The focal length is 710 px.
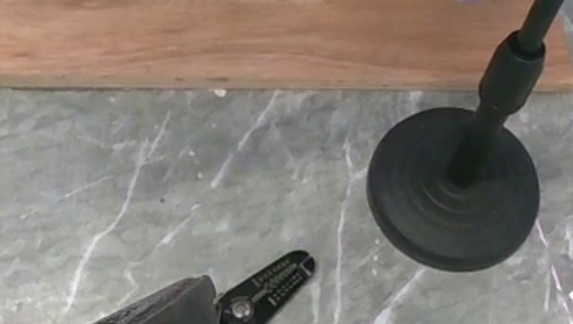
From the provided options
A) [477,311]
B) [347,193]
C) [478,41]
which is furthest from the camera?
[478,41]

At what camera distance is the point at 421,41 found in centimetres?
47.9

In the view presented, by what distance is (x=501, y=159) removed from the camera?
43.3cm

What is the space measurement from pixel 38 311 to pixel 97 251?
0.04 meters

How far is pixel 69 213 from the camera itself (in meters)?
0.43

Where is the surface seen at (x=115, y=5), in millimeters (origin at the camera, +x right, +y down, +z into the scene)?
(-103, -97, 483)

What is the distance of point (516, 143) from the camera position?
0.44 meters

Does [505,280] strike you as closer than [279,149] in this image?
Yes

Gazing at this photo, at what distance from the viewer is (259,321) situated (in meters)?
0.40

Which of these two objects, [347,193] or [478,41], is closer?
[347,193]

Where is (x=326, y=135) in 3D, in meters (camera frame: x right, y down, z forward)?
(0.027, -0.017, 0.459)

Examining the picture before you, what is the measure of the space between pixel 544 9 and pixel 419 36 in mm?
202

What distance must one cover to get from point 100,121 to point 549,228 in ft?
0.93

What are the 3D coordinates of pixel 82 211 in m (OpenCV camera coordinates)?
(-0.112, 0.029, 0.433)

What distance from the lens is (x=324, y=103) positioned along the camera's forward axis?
46.9 cm

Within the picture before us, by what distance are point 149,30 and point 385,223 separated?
0.628ft

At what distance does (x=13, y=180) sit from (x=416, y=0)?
0.28m

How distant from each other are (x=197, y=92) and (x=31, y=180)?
4.23 inches

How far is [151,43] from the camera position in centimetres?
47.2

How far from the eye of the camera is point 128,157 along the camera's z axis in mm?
450

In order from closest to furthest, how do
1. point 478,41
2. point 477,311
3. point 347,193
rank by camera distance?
point 477,311 → point 347,193 → point 478,41

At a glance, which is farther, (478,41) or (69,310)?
(478,41)

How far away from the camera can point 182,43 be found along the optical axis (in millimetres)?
472
